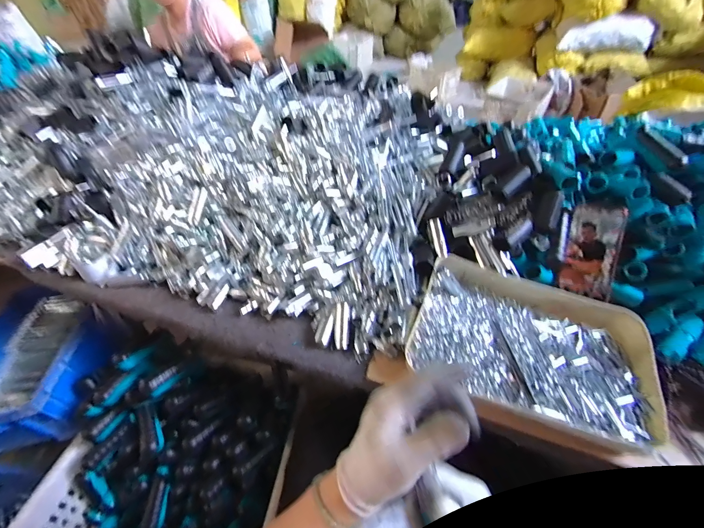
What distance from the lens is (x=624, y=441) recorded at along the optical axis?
397 millimetres

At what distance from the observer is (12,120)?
33.78 inches

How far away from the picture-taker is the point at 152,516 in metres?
0.647

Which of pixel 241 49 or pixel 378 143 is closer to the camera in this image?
pixel 378 143

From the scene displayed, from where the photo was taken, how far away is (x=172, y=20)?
59.50 inches

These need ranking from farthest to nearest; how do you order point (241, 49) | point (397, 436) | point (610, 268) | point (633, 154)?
point (241, 49) → point (633, 154) → point (610, 268) → point (397, 436)

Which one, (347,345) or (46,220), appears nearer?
(347,345)

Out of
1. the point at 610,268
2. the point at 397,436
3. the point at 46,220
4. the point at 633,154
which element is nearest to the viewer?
the point at 397,436

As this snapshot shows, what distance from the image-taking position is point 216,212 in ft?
2.043

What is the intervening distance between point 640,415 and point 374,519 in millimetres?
407

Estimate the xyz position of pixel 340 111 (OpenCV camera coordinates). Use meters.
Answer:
(-0.028, -0.363, 0.760)

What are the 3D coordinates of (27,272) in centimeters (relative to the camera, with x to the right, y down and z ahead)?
(-63.1, 1.6, 62.4)

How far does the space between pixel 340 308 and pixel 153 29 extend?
6.193 feet

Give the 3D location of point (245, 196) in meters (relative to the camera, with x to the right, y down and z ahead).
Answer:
(-0.203, -0.128, 0.612)

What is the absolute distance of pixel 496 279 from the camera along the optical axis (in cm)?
55.0

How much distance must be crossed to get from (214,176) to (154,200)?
0.123m

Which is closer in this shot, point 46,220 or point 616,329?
point 616,329

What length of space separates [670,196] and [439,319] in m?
0.462

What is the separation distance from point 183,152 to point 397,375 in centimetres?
61.4

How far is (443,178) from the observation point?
22.80 inches

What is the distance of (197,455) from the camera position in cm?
64.0

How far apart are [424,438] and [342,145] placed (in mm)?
584

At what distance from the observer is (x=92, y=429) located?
0.626 m
